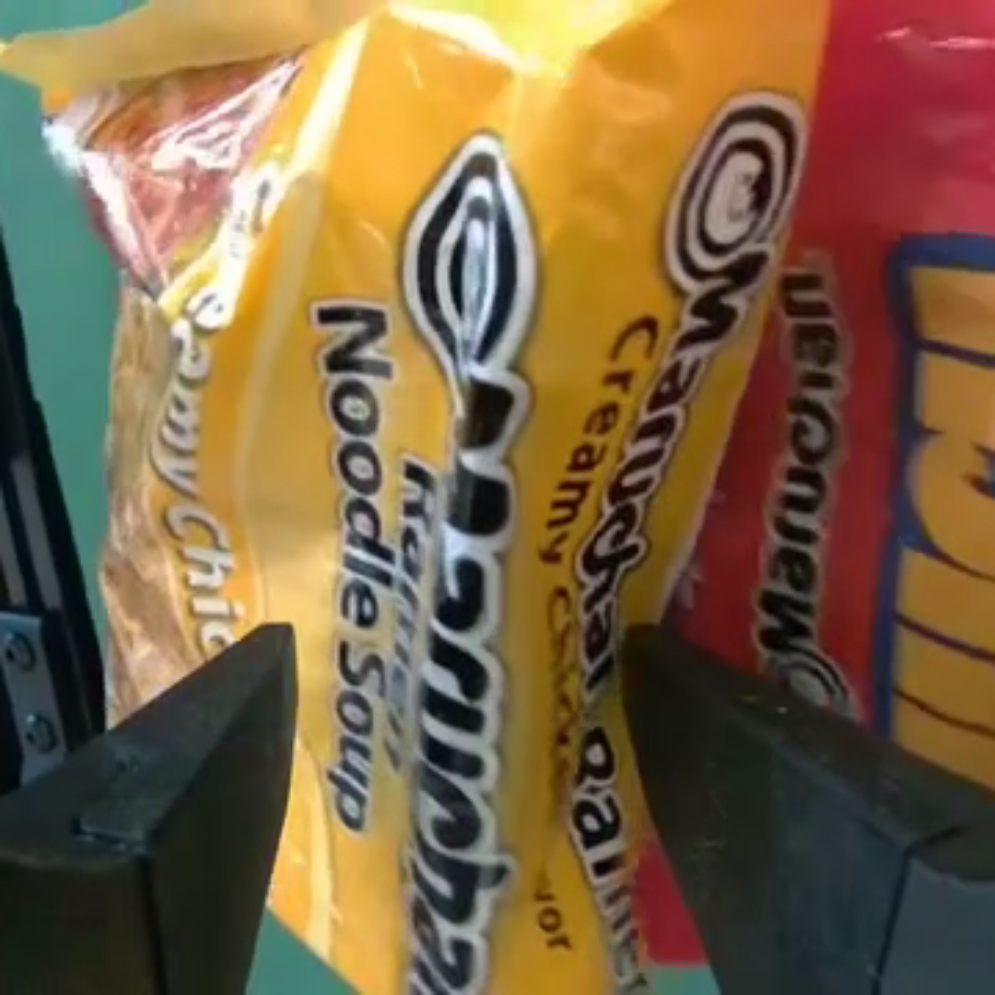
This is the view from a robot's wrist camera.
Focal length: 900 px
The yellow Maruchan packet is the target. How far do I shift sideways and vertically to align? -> right: 0.0 in, up: 1.6 in
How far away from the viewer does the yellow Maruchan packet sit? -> 3.0 in
